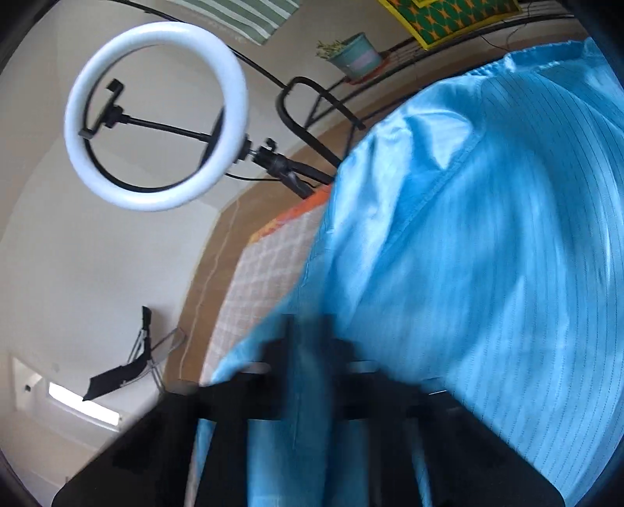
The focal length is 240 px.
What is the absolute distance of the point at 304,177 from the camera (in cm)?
30.8

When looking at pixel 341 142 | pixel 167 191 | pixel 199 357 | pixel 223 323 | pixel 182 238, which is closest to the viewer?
pixel 167 191

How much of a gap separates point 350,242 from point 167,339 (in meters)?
2.244

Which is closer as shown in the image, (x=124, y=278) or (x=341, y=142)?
(x=341, y=142)

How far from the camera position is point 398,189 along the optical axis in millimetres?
122

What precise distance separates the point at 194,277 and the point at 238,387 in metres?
2.363

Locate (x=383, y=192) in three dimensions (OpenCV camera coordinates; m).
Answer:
(0.042, -0.038, 0.126)

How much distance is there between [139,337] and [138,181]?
1572 millimetres

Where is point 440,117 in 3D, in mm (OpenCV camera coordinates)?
(83, -89, 114)

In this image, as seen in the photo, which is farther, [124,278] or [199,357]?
[124,278]

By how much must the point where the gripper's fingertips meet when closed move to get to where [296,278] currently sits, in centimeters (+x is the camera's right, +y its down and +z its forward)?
(-1.1, -2.0, 8.5)

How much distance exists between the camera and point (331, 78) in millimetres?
770

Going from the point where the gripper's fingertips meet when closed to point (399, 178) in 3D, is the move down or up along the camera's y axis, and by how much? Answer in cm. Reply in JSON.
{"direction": "up", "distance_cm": 8.2}

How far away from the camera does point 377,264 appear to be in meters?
0.124

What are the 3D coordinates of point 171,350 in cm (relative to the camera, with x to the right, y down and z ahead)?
(-120.5, 79.8, 175.8)

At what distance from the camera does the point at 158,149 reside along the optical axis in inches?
65.67

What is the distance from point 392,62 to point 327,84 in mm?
428

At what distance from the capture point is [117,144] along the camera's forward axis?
1667mm

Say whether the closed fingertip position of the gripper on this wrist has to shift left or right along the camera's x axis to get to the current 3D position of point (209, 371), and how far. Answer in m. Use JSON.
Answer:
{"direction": "left", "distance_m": 0.143}

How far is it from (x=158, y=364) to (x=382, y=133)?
2.362m

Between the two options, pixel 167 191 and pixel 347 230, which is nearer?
pixel 347 230

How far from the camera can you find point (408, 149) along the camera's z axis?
4.82 inches

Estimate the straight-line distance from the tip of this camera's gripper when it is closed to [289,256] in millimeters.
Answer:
127

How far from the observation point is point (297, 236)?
0.251 metres

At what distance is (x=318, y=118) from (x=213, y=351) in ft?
2.296

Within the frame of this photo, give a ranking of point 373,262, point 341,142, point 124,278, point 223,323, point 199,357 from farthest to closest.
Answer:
point 124,278 → point 199,357 → point 341,142 → point 223,323 → point 373,262

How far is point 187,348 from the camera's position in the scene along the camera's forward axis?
4.721 ft
